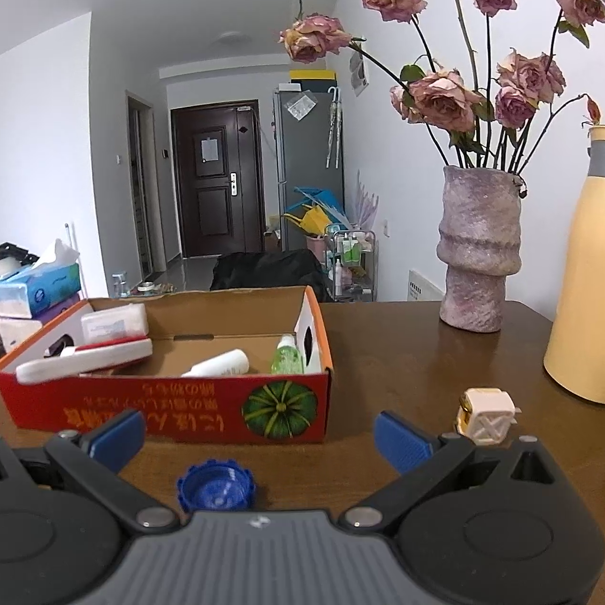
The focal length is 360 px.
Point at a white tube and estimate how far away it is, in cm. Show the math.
Position in the image: (219, 364)
Edge pixels: (190, 369), (248, 360)
Apparent span = √((248 - 190)² + (369 - 360)²) = 59 px
Actual span ≈ 6.5 cm
Depth = focal length × actual span / apparent span = 360 × 6.5 / 59 = 39.7 cm
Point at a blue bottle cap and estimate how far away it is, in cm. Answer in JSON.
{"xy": [217, 486], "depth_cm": 23.8}
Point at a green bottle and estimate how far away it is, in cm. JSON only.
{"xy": [287, 355], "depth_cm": 36.8}
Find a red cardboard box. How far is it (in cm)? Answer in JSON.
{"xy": [174, 410], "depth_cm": 27.8}
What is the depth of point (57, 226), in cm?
248.9
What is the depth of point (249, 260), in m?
1.598
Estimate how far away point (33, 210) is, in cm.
242.4
